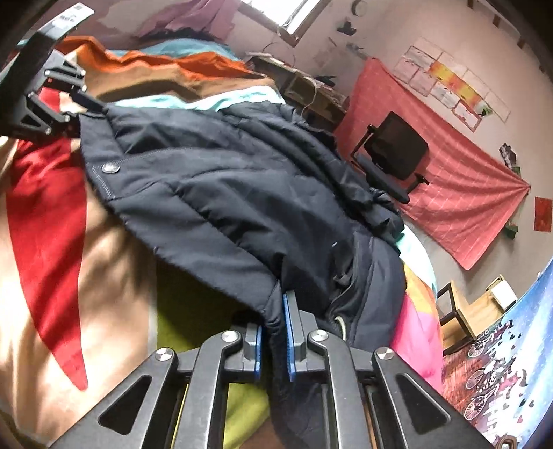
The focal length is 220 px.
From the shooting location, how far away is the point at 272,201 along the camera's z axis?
17.5cm

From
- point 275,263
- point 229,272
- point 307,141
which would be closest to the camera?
point 229,272

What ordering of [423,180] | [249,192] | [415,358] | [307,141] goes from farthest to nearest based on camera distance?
1. [423,180]
2. [307,141]
3. [415,358]
4. [249,192]

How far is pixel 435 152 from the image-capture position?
1.41 metres

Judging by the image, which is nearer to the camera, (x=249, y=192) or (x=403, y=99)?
(x=249, y=192)

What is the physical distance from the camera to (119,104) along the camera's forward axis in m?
0.32

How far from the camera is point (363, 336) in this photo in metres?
0.17

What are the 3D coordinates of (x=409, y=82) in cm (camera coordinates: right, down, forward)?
(122.9, -134.4, 139.4)

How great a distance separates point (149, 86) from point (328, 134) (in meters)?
0.45

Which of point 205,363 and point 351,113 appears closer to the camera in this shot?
point 205,363

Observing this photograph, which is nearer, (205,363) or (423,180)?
(205,363)

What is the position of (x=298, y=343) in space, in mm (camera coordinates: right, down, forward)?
(9, 45, 74)

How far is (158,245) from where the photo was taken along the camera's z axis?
0.10m

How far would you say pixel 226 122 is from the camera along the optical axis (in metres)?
0.36

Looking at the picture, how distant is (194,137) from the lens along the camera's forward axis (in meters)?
0.24

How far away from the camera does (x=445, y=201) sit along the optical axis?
4.786ft

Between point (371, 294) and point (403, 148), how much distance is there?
171.3 centimetres

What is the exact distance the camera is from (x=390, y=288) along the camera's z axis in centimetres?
22.5

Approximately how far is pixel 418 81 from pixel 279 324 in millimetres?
2287

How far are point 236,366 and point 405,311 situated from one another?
0.31 metres

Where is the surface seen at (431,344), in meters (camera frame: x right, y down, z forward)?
(0.255, 0.188, 0.242)

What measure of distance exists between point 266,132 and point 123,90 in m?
0.36

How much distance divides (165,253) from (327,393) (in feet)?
0.30
